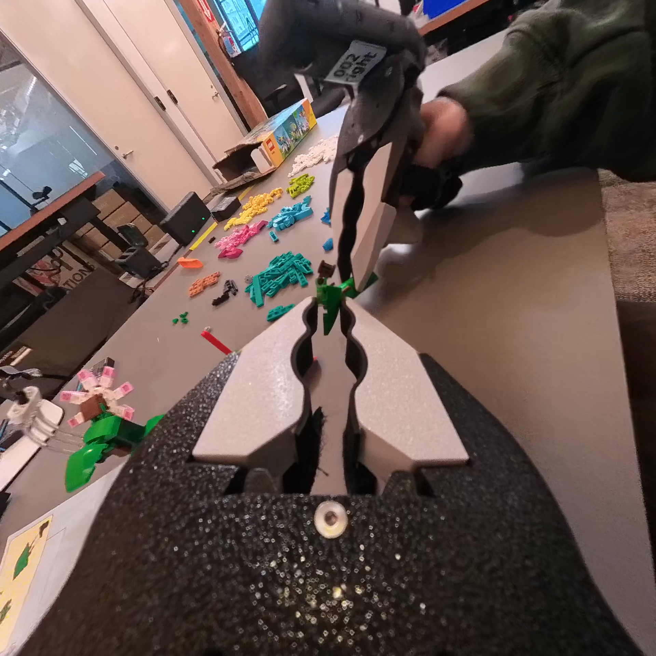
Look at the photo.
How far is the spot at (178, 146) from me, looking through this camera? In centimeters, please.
387

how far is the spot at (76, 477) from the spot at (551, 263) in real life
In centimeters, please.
35

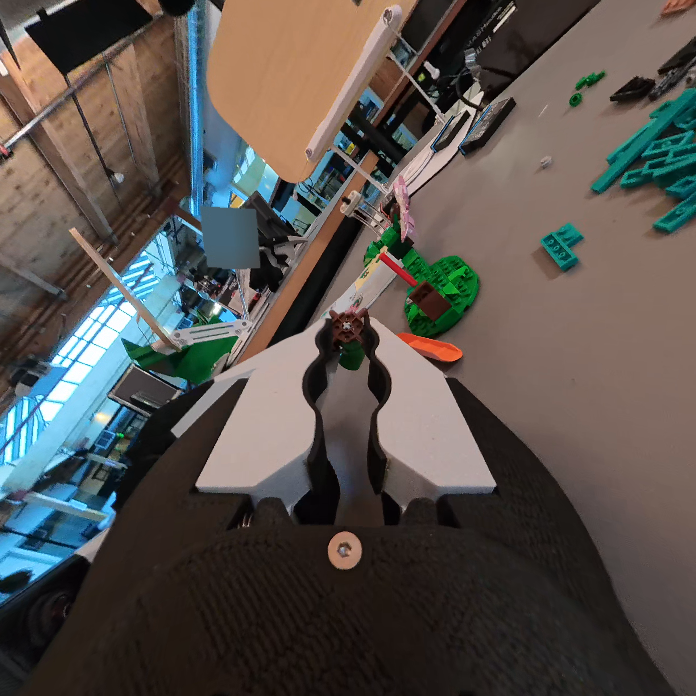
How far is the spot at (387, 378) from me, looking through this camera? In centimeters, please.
10

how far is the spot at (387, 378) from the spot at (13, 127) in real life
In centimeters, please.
479

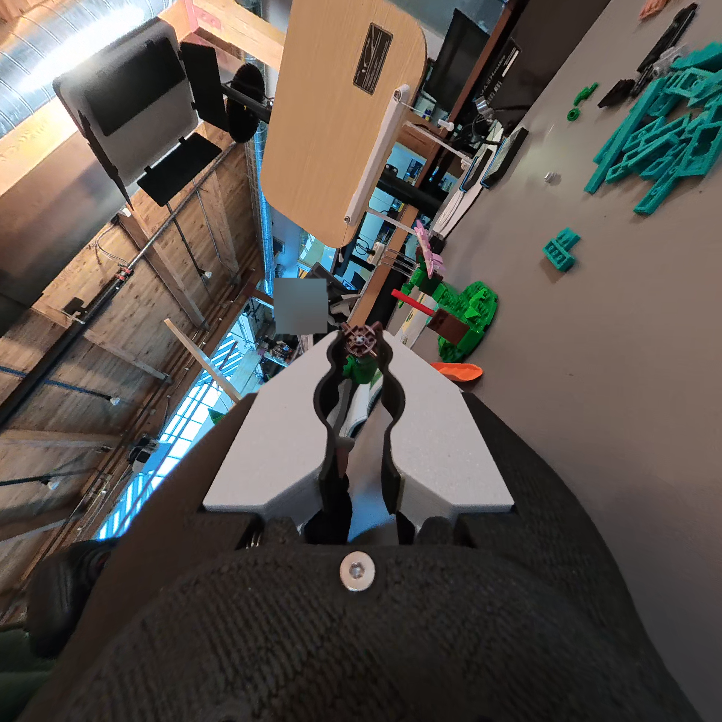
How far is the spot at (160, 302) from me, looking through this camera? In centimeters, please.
470

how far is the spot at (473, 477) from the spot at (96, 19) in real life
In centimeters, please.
275

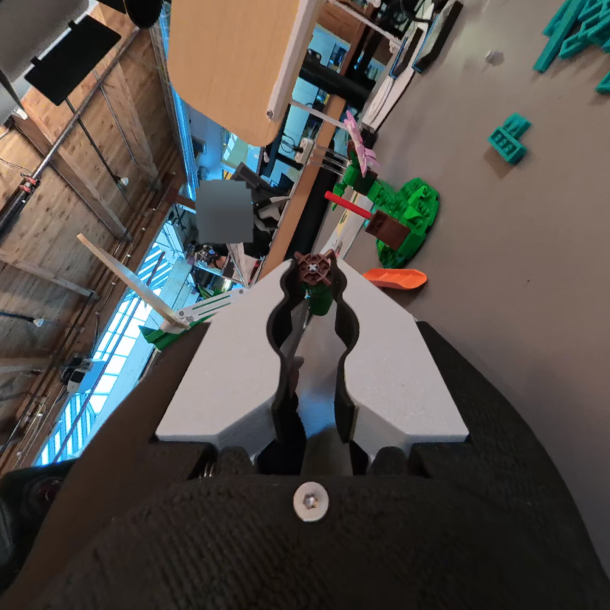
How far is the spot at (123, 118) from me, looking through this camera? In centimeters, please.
437

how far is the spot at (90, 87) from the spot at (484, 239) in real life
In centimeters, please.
521

